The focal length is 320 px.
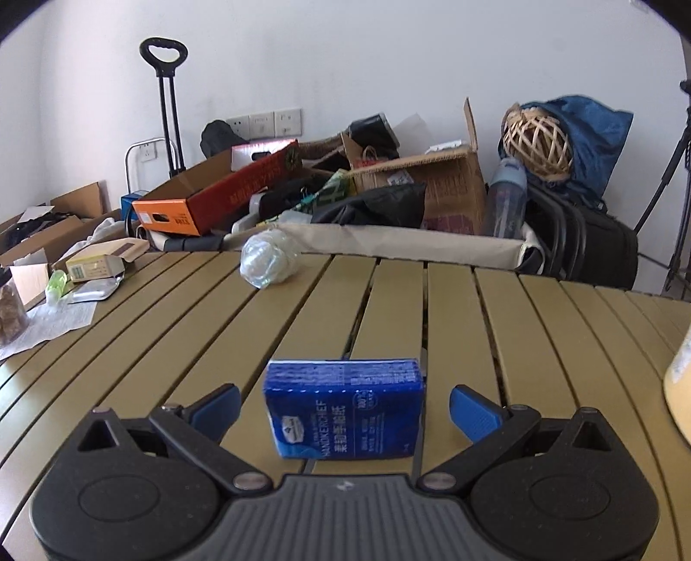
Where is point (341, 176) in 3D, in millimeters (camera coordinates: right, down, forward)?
(-11, -261, 585)

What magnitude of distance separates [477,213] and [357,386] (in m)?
0.461

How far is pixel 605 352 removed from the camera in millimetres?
230

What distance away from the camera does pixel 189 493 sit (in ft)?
0.159

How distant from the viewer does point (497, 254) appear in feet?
1.345

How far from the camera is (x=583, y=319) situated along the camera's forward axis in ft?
0.911

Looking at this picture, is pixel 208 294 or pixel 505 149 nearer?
pixel 208 294

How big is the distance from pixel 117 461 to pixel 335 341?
0.711 ft

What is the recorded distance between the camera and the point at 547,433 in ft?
0.245

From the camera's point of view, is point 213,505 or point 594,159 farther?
point 594,159

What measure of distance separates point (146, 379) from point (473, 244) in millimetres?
417

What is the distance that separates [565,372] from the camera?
0.709 ft

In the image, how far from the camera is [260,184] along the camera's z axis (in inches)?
23.74

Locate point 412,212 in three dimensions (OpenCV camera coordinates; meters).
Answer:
(0.094, -0.143, 0.443)

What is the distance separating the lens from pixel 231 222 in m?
0.564

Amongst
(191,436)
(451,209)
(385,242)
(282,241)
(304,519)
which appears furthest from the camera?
(451,209)

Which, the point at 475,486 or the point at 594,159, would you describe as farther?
the point at 594,159

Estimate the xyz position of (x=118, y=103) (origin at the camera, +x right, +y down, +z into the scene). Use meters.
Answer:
(-0.945, -0.856, 0.855)

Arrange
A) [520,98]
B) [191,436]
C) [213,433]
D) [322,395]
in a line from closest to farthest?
1. [191,436]
2. [213,433]
3. [322,395]
4. [520,98]

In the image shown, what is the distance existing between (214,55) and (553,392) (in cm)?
122.2

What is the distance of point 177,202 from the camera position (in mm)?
468

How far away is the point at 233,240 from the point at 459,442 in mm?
451

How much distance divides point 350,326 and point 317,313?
3.8cm
